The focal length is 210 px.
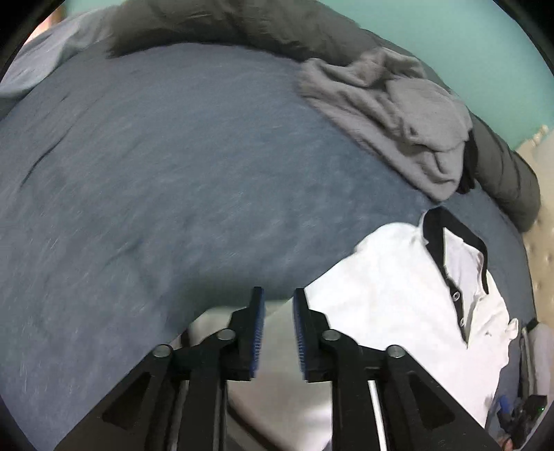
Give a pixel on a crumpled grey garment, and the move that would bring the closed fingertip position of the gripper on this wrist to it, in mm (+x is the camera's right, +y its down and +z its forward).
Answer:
(398, 115), offset (205, -240, 144)

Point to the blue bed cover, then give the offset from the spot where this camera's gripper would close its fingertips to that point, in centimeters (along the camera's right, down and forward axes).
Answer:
[155,173], offset (-11.5, -9.5, 4.4)

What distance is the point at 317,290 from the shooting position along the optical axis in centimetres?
16.5

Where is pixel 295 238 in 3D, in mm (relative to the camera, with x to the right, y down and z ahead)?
(16, 2, 186)

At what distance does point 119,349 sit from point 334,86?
0.416 m

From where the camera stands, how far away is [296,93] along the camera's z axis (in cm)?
30.8

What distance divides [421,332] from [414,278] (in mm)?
63

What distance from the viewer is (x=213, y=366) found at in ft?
0.204

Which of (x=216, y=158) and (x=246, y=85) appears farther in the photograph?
(x=246, y=85)

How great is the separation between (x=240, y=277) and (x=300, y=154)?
0.515ft

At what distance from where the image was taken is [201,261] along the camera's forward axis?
15.5 centimetres

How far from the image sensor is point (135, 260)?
0.138m

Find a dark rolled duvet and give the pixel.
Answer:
(242,27)

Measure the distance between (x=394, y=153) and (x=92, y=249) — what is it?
0.411 m

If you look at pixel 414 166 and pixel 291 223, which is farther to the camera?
pixel 414 166

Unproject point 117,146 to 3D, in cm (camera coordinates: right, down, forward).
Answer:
(-17.8, -10.1, 17.4)

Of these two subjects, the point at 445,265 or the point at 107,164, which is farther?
the point at 445,265

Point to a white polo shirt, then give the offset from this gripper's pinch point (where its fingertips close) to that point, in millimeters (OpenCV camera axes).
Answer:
(398,295), offset (123, 25, 55)

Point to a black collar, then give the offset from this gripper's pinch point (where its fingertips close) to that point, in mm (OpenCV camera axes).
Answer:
(436, 239), offset (222, -31, 106)

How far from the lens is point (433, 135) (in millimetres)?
278

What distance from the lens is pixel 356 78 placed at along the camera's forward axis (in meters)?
0.295

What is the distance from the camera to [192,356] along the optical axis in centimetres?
6.9
